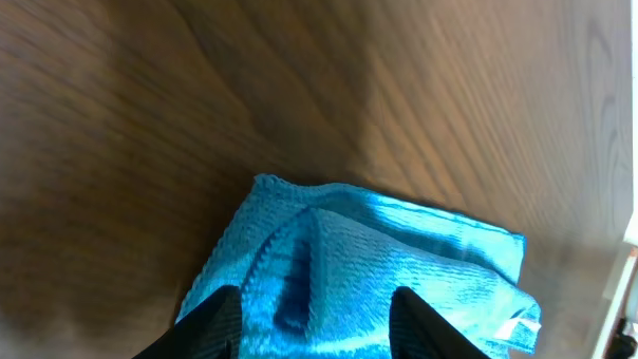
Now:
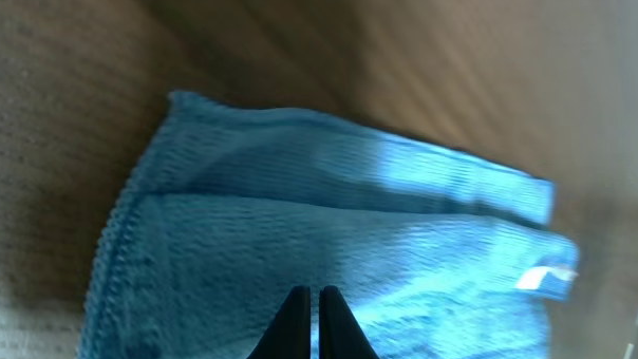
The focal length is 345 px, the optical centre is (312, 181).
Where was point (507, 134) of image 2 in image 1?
[492, 192]
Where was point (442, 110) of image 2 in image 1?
[444, 170]
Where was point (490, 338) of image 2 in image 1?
out of view
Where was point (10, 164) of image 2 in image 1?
[95, 215]
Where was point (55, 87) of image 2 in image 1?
[143, 147]
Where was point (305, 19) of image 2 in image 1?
[349, 92]
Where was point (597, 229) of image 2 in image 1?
[553, 275]
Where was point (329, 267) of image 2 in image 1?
hidden
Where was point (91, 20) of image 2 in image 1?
[182, 90]
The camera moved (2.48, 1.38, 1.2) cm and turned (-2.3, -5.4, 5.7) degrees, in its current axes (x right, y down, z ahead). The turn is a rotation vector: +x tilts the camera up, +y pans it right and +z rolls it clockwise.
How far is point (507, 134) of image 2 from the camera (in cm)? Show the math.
Match in image 1: (492, 192)
Lens distortion: small
With the camera's turn undone = (492, 192) rotated by (2.3, 5.4, -5.7) degrees = (535, 158)
Parallax in x = 535 - 507 = 28 px
Pixels from centre = 535 - 312 = 223 px
Depth = (focal length * move right - pixels from centre * move ahead) / parallax = (345 * 2.48 - 223 * 1.2) / 28 = (855.6 - 267.6) / 28 = 588 / 28 = 21.0 cm
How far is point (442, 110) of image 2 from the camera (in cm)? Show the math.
Match in image 1: (444, 170)
Lens distortion: small
With the camera's turn undone = (444, 170) rotated by (2.3, 5.4, -5.7) degrees = (481, 140)
Parallax in x = 481 - 442 = 39 px
Pixels from centre = 481 - 312 = 169 px
Depth = (focal length * move right - pixels from centre * move ahead) / parallax = (345 * 2.48 - 169 * 1.2) / 39 = (855.6 - 202.8) / 39 = 652.8 / 39 = 16.7 cm
